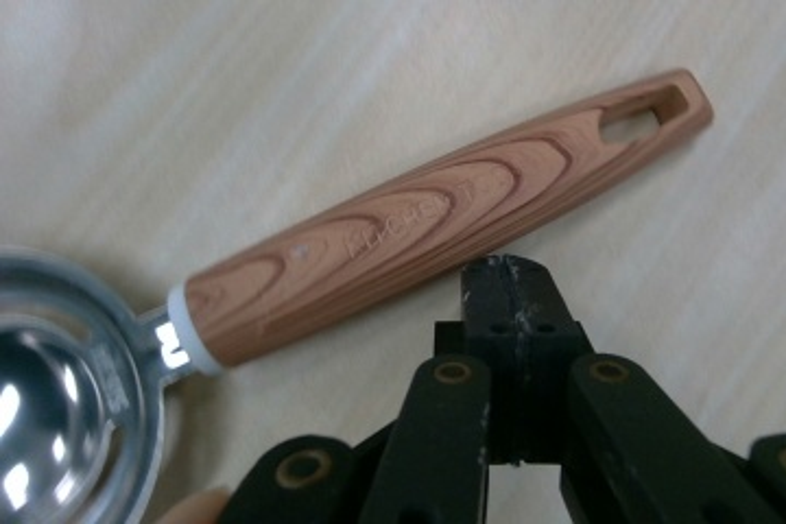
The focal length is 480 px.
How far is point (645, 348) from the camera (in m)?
0.120
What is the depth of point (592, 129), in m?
0.110
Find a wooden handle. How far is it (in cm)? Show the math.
Position in the image: (448, 212)
Edge pixels: (194, 328), (703, 96)
Apparent span = sqrt((703 - 194)^2 + (328 - 96)^2) = 559 px
True span: about 12.8 cm
Distance = focal length * true span / apparent span = 480 * 12.8 / 559 = 11.0 cm
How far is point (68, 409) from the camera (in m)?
0.106
